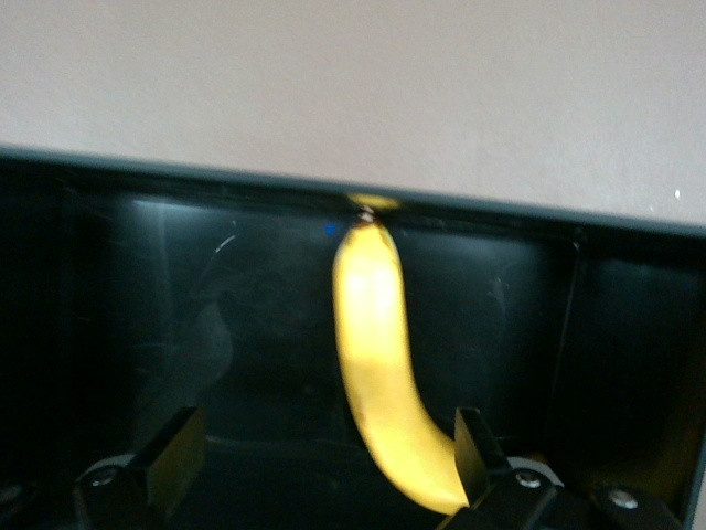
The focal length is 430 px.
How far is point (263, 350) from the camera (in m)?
0.256
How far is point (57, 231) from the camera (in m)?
0.238
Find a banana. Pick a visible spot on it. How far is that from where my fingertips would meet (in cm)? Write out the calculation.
Where the fingertips would meet: at (329, 431), depth ≈ 16.4 cm
Banana: at (381, 366), depth ≈ 21.9 cm
Forward = object depth - fingertip depth = 21.9 - 16.4 = 5.5 cm
Right of the fingertips ≈ 2.3 cm
Down from the fingertips ≈ -1.3 cm
Straight-line distance = sqrt(forward^2 + right^2 + down^2) = sqrt(5.5^2 + 2.3^2 + (-1.3)^2) = 6.1 cm
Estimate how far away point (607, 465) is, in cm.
22.0
